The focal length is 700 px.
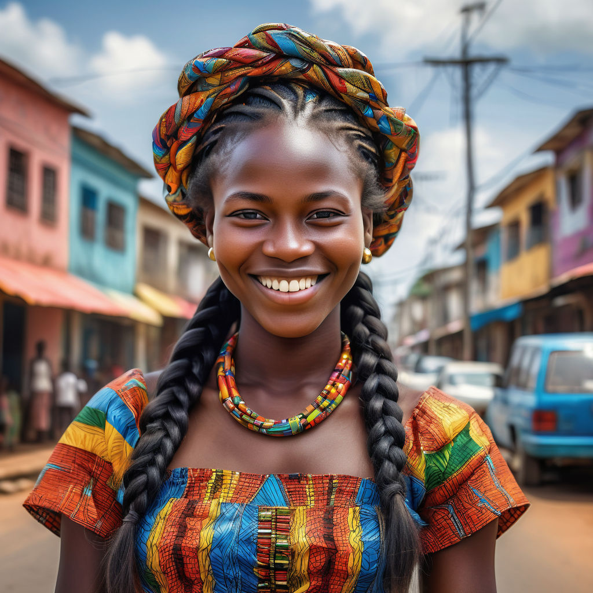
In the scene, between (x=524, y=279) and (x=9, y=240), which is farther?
(x=524, y=279)

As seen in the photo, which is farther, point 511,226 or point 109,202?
point 511,226

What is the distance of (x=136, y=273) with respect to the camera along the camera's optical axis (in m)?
22.9

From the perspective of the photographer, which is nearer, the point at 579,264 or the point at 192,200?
the point at 192,200

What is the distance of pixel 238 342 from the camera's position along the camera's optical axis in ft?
6.89

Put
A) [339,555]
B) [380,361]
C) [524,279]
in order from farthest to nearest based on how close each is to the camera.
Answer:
[524,279] → [380,361] → [339,555]

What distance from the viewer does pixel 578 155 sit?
17891 mm

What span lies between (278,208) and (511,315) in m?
20.4

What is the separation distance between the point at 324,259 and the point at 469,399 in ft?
37.1

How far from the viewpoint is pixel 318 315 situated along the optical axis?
1.83 metres

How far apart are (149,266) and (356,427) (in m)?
23.5

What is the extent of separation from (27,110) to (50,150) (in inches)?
49.9

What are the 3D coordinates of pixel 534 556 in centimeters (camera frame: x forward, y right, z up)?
(567, 193, -211)

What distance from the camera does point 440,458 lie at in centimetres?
177

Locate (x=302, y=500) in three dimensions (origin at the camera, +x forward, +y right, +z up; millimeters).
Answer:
(1742, 15, -510)

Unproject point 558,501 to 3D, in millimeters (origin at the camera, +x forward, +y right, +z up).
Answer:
(7566, 2845, -2222)

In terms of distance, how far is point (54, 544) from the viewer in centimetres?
612

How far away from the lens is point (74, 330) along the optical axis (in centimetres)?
1708

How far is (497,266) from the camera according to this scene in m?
28.8

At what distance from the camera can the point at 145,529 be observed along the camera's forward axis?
173 centimetres

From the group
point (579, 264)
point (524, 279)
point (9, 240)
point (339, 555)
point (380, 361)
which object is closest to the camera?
point (339, 555)

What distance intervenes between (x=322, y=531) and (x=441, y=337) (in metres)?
42.1

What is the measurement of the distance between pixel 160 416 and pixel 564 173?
19.3 meters
